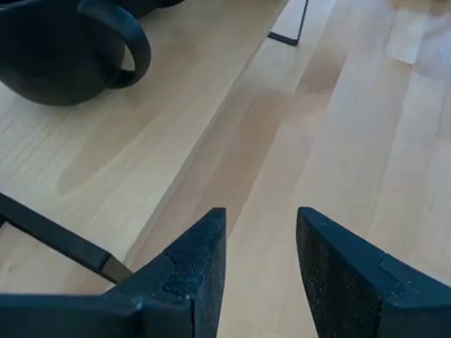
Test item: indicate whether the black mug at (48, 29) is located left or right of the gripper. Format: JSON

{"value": "left"}

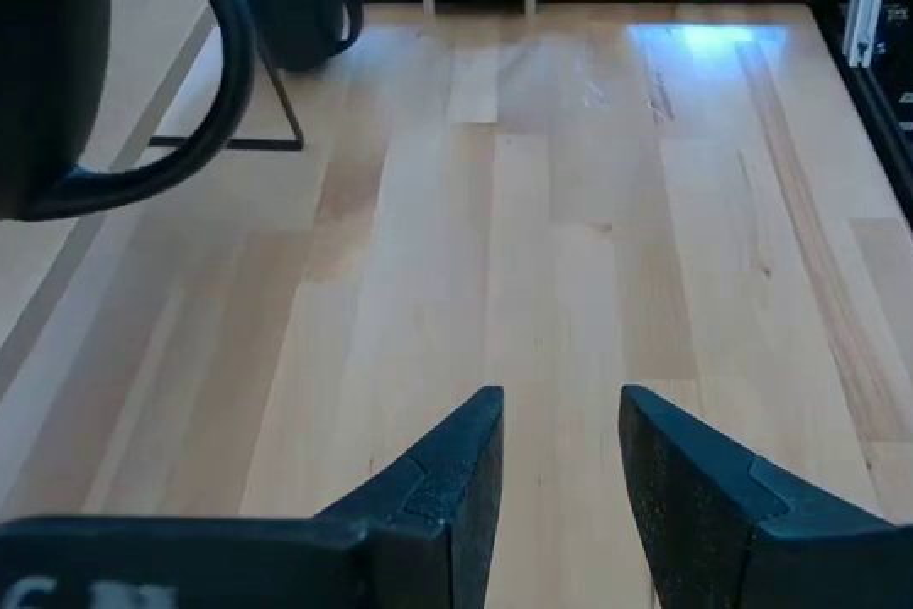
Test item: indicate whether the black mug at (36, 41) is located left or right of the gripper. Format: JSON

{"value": "left"}

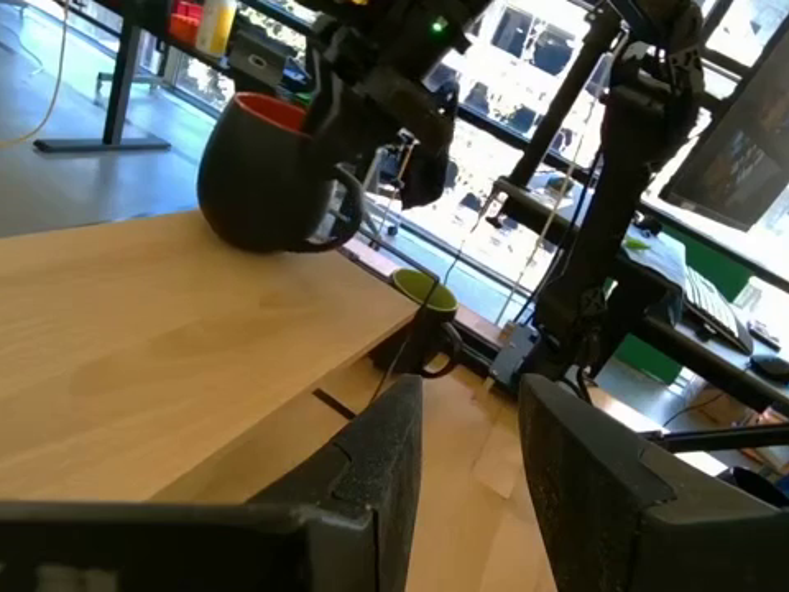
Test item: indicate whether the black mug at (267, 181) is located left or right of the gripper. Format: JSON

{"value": "left"}

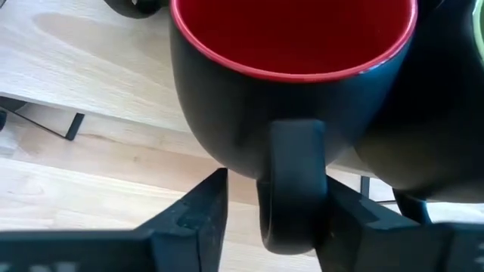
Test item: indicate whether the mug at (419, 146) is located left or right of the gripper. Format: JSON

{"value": "right"}

